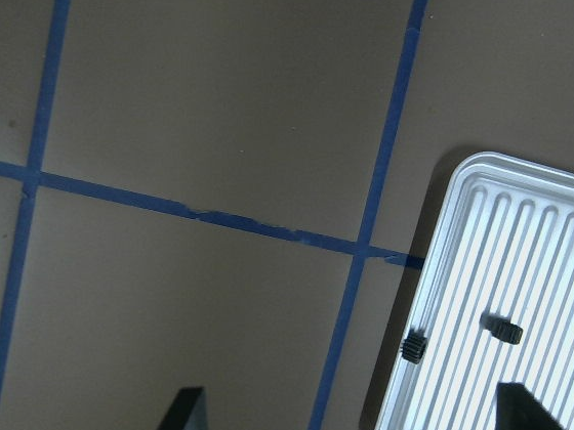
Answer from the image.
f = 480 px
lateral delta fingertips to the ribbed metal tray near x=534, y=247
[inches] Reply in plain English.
Centering the tool tip on the ribbed metal tray near x=534, y=247 calls for a sideways translation of 6.2 inches right.

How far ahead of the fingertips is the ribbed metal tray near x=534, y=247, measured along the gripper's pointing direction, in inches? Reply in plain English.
In the gripper's forward direction, the gap from the tips to the ribbed metal tray near x=534, y=247 measures 8.3 inches.

